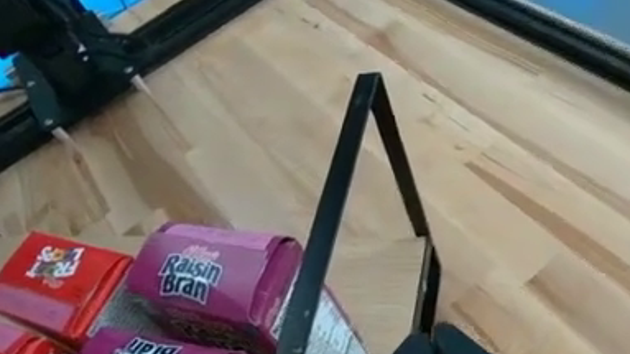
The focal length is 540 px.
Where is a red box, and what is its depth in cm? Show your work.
Location: (56, 288)
Edge pixels: (44, 332), (85, 244)
Apparent span = √((85 − 44)² + (332 − 244)²) = 97 px
True span ≈ 4.5 cm
Distance = focal length × true span ÷ apparent span = 540 × 4.5 ÷ 97 = 25.1 cm
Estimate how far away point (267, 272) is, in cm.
21.5
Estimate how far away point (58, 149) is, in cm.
61.0
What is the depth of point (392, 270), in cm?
34.7
